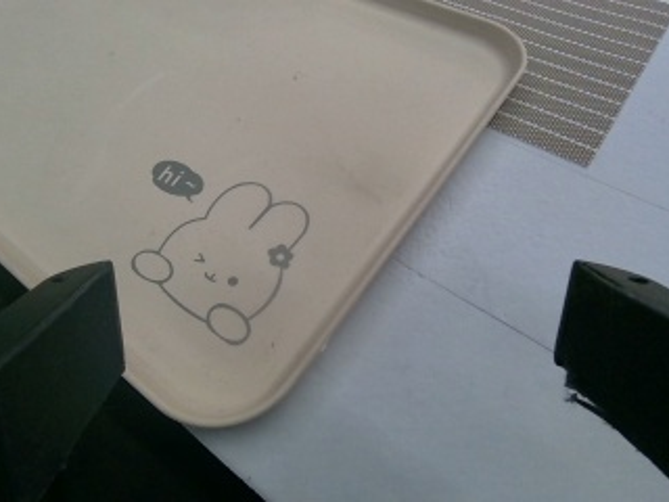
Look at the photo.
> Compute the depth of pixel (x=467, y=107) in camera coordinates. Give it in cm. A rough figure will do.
Around 25 cm.
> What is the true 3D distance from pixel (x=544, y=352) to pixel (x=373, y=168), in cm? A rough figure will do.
11 cm
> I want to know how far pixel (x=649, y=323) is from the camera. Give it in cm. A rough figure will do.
The depth is 8 cm.
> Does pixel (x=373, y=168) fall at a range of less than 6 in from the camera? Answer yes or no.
no
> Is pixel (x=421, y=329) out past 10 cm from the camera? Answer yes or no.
yes
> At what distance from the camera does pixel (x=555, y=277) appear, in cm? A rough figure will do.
About 20 cm.
